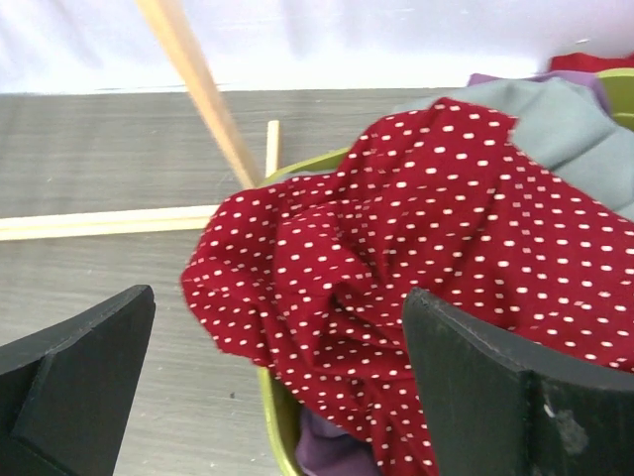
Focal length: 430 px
Give me the range from the camera to point (x=233, y=229). Tell me briefly.
Answer: Depth: 30.4 cm.
Please verify whether the lens is less than 100 cm from the floor bar at (x=47, y=226).
Answer: Yes.
closer to camera: point (x=58, y=315) or point (x=530, y=228)? Answer in a sentence.
Answer: Point (x=530, y=228) sits closer.
Which is nearer to the camera, would you say: point (x=62, y=378) or point (x=120, y=247)? Answer in a sentence.
Answer: I'd say point (x=62, y=378).
Looking at this photo, what's the depth of point (x=70, y=269)? Answer in a sentence.
Answer: It's 55.2 cm away.
How far into the scene is point (x=47, y=49), counting from the camera? Tell me briefly.
Answer: About 59.4 cm from the camera.
